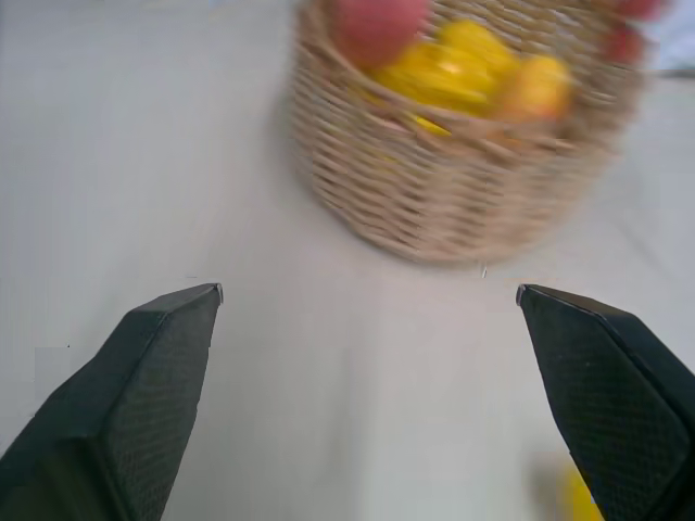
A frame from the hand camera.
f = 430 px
point 140,319 distance from lens:
0.07 m
pixel of the basket:
457,185
point 626,261 z distance from camera:
0.28 m
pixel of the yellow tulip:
not in this picture
